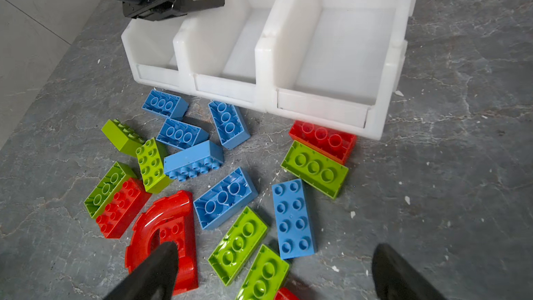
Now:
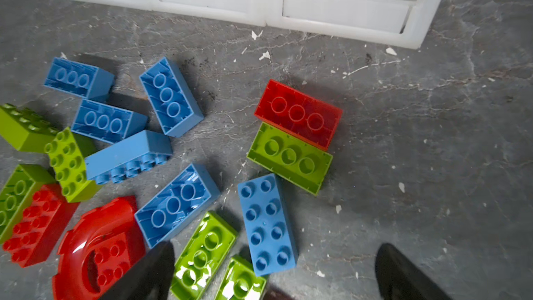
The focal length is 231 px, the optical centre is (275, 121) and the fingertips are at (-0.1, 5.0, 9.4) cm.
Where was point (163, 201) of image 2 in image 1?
[214, 195]
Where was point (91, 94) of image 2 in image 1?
[172, 115]
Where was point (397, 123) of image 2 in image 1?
[403, 148]
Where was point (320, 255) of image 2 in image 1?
[336, 252]
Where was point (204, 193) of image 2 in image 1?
[246, 191]
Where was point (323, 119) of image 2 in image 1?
[341, 139]
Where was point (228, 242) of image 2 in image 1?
[261, 232]
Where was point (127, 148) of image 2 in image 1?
[194, 152]
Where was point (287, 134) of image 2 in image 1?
[313, 150]
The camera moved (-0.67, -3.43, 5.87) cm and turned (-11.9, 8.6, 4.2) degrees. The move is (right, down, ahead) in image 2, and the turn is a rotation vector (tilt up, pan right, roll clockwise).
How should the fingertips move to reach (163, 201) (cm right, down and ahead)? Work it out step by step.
Match in image 1: (214, 195)
Lens distortion: small
Without the rotation = (214, 195) rotated by (11.9, -8.6, -4.2) degrees = (183, 153)
Disparity in y = 153 − 201 = -48 px
Pixels from centre = 153 − 121 = 32 px
Depth = (focal length × move down − pixels from centre × move ahead) ÷ disparity = (231 × (-3.43) − 32 × 5.87) ÷ (-48) = (-792.33 − 187.84) ÷ (-48) = -980.17 ÷ (-48) = 20.4 cm
Right of the camera ≈ -9.9 cm
Down from the camera ≈ 6.7 cm
Offset = (right, down, depth) − fingertips = (-9.9, 6.7, 20.4) − (-0.1, 5.0, 9.4) = (-9.8, 1.7, 11.0) cm
If I closed now, would that point be between the fingertips? no
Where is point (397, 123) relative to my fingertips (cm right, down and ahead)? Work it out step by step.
Match in image 1: (403, 148)
Lens distortion: small
Without the rotation = (403, 148) rotated by (11.9, -8.6, -4.2) degrees = (361, 92)
Disparity in x = 361 − 397 = -36 px
Pixels from centre = 361 − 275 = 86 px
Depth = (focal length × move right − pixels from centre × move ahead) ÷ disparity = (231 × (-0.67) − 86 × 5.87) ÷ (-36) = (-154.77 − 504.82) ÷ (-36) = -659.59 ÷ (-36) = 18.3 cm
Right of the camera = (x − centre x) × depth ÷ focal length = (397 − 275) × 18.3 ÷ 231 = 9.7 cm
Down from the camera = (y − centre y) × depth ÷ focal length = (123 − 121) × 18.3 ÷ 231 = 0.2 cm
Offset = (right, down, depth) − fingertips = (9.7, 0.2, 18.3) − (-0.1, 5.0, 9.4) = (9.8, -4.8, 8.9) cm
If I closed now, would that point be between the fingertips? no
